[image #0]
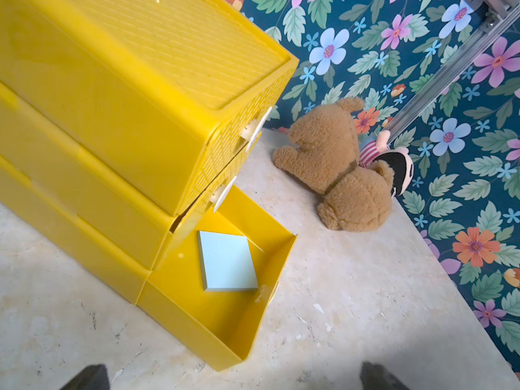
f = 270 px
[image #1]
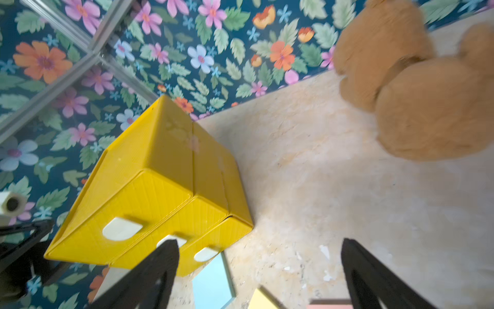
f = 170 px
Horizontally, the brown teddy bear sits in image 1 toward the right.
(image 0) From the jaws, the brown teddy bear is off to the right as seen in the photo.
